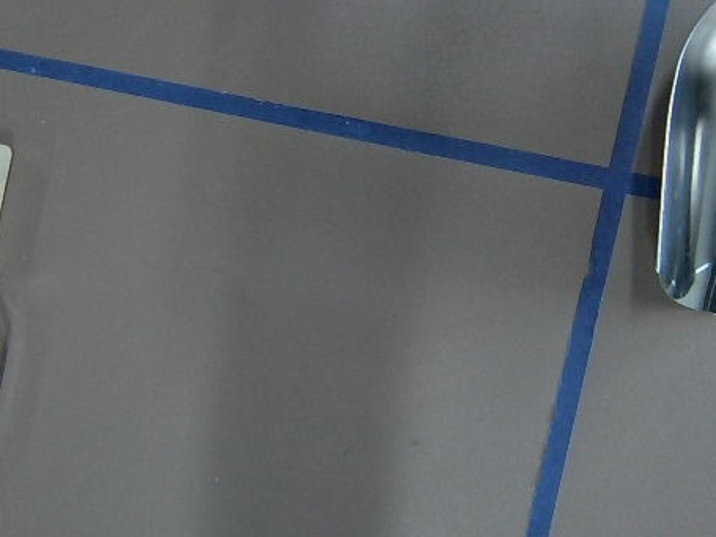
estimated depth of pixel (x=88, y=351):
36.1 cm
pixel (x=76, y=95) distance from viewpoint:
35.5 cm
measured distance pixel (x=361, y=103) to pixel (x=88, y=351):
18.2 cm
